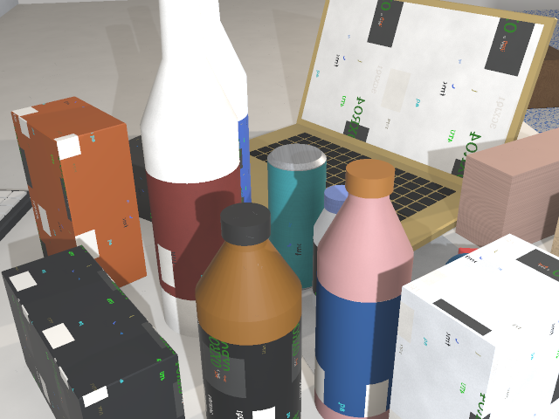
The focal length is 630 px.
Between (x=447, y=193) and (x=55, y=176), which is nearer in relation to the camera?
(x=55, y=176)

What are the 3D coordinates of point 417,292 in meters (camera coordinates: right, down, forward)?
(0.075, 0.045, 0.339)

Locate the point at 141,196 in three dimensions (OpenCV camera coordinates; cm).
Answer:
(-15.7, -1.4, 71.4)

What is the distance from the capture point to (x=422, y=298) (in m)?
0.336

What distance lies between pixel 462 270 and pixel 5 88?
106.4 centimetres

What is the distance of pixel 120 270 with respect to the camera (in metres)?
0.603

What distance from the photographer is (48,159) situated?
0.543 metres

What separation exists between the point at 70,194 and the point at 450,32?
1.643ft

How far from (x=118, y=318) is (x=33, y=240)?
1.044 feet

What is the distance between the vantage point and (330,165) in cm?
82.7

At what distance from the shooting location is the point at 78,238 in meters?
0.559

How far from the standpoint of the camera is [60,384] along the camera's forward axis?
396 mm

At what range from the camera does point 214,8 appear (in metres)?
0.551

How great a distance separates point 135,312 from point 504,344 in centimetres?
24.1

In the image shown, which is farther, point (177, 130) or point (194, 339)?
point (194, 339)

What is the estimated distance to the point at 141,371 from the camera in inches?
14.87

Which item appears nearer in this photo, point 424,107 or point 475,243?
point 475,243

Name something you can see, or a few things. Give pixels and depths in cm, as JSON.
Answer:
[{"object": "box", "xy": [82, 184], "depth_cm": 54.3}, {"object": "block", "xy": [527, 184], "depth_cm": 62.5}, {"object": "bottle", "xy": [250, 323], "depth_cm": 36.9}, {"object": "can", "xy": [296, 203], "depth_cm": 55.3}]
